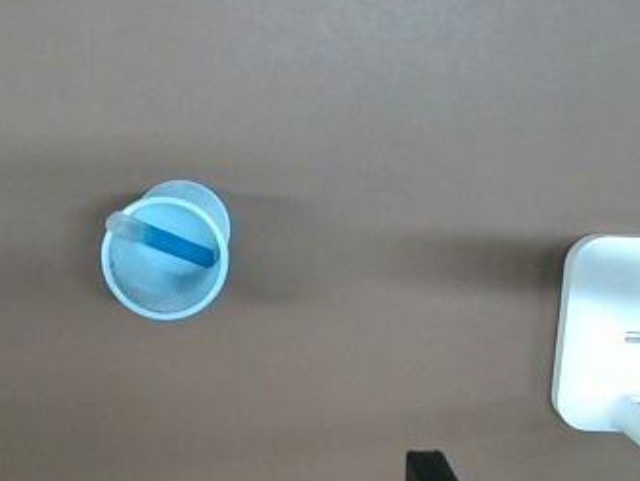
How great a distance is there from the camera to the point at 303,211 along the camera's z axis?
607 millimetres

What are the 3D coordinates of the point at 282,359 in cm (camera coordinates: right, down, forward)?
(-3.3, 10.0, 63.5)

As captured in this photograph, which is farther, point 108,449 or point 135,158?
point 108,449

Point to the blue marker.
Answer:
(179, 242)

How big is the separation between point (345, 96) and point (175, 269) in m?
0.195

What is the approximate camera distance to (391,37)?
58.1cm

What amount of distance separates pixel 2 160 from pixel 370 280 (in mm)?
318

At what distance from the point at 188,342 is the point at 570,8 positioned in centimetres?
40.6

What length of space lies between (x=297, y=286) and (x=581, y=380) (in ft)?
0.803

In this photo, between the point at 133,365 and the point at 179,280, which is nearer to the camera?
the point at 179,280

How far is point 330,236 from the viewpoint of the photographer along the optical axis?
61.4 centimetres

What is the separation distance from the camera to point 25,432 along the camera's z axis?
2.075ft

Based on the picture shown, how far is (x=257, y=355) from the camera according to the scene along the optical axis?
0.633 m

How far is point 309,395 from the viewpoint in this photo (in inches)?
25.36

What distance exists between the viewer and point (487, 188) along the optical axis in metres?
0.615

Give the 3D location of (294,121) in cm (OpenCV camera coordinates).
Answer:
(-2.2, -9.5, 59.0)

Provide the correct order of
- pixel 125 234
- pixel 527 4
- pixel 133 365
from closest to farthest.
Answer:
pixel 125 234 → pixel 527 4 → pixel 133 365

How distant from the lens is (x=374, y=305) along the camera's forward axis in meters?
0.630
